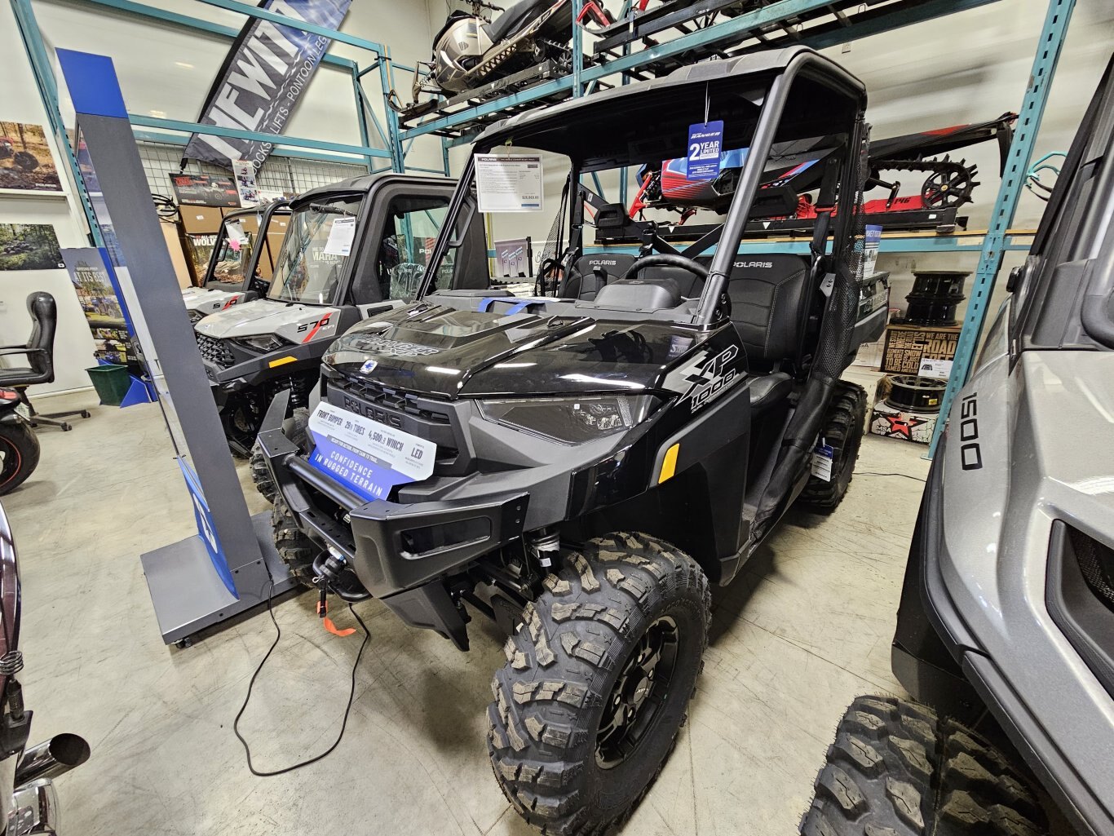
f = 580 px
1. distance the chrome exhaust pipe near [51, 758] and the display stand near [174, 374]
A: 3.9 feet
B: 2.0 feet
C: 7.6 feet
A: 3.9 feet
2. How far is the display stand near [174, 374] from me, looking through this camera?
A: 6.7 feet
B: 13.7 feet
A: 6.7 feet
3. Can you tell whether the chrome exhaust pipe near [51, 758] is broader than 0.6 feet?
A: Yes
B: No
B: No
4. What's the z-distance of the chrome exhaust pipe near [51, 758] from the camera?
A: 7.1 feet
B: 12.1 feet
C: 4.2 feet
C: 4.2 feet
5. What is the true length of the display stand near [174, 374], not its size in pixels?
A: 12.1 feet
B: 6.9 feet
B: 6.9 feet
